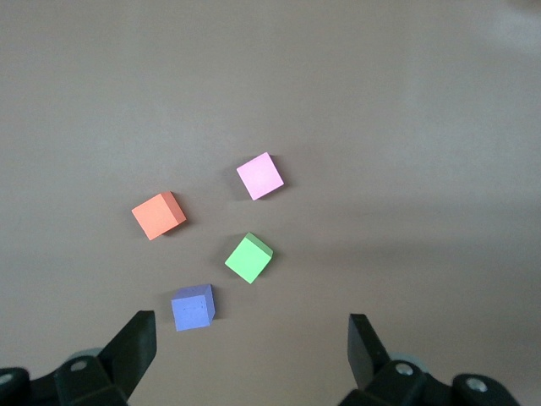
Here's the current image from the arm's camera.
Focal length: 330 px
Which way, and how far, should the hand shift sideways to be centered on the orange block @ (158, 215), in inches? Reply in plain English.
The left/right gap between the gripper fingers and the orange block @ (158, 215) measures 7.5 in left.
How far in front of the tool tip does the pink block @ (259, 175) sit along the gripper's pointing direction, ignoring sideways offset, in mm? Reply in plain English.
The axial distance from the jaws to the pink block @ (259, 175) is 403 mm.
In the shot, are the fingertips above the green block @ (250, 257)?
No.
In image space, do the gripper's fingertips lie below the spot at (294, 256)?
Yes.
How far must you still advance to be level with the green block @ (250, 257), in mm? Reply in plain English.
Moving straight along its axis, the tool tip reaches the level of the green block @ (250, 257) after 409 mm.
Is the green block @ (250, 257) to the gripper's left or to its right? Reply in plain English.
The green block @ (250, 257) lies to the gripper's left.
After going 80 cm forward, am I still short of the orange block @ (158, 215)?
no
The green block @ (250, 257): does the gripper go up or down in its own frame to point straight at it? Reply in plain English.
In the tool frame, the vertical direction toward the green block @ (250, 257) is down.
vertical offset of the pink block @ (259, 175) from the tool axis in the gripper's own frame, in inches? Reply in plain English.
The up/down move of the end effector in its own frame that lines it up with the pink block @ (259, 175) is 3.2 in up.
